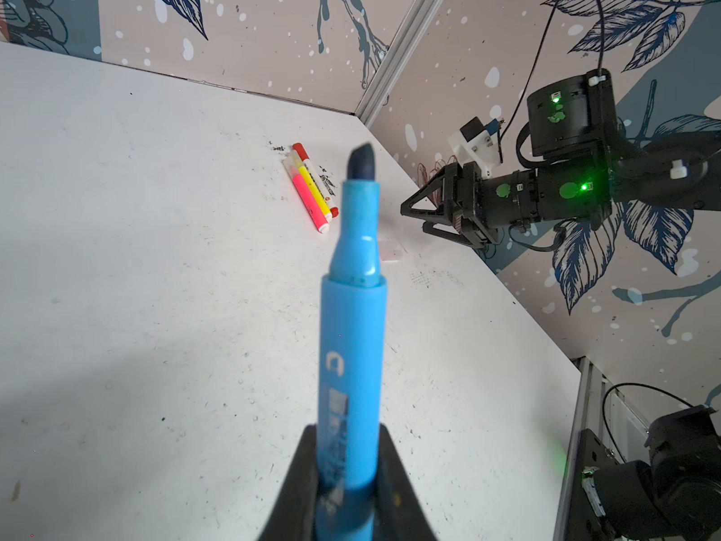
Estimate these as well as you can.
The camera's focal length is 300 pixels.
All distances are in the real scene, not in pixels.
Measure the straight-line distance from the spot at pixel (70, 129) to the spot at pixel (469, 260). Say it as you would aloud.
=> sixty-one centimetres
Tell me which of the spot at pixel (469, 260) and the spot at pixel (70, 129) sits nearer to the lens.
=> the spot at pixel (70, 129)
Distance from camera: which is greater, the spot at pixel (425, 153) or the spot at pixel (36, 131)?
=> the spot at pixel (425, 153)
Looking at this photo, what's the depth of the spot at pixel (146, 449)? Say it as you would aloud.
=> eighteen centimetres
What depth does the camera see the spot at pixel (74, 235) at? Say it as you would aloud.
=> twenty-three centimetres
Depth to the spot at pixel (57, 502), please. Say it as you would aloud.
=> fifteen centimetres
Any idea how far the spot at pixel (425, 153) is from the spot at pixel (36, 131)? Say it as you would aloud.
=> sixty-eight centimetres
What is the distance between the spot at pixel (74, 235) and the spot at pixel (57, 502), measured point to point? Say it as you would aloud.
=> seventeen centimetres
